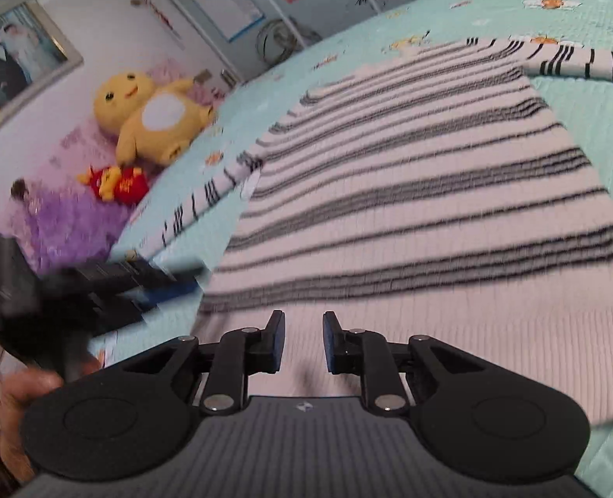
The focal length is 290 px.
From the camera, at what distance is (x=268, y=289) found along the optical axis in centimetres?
25.6

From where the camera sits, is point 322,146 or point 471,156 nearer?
point 471,156

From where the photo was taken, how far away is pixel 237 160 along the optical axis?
558 mm

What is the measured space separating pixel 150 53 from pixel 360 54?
1.741m

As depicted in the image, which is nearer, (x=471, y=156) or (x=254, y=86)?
(x=471, y=156)

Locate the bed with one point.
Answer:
(571,107)

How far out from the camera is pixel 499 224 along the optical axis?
6.36 inches

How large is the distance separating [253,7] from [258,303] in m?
2.498

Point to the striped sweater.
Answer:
(422, 197)

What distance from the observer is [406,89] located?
35.6 centimetres

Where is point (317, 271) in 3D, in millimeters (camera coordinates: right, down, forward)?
(9, 18, 235)

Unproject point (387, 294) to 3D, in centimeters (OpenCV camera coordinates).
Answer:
(5.3, 3.0, 18.3)

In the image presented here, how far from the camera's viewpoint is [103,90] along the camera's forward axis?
97.4 centimetres

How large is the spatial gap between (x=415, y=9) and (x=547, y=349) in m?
1.208

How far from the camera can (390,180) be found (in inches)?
9.95

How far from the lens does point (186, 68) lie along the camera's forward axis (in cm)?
178.5

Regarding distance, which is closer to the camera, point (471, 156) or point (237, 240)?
point (471, 156)

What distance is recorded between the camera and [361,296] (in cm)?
19.5

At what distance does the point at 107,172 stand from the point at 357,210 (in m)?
1.202
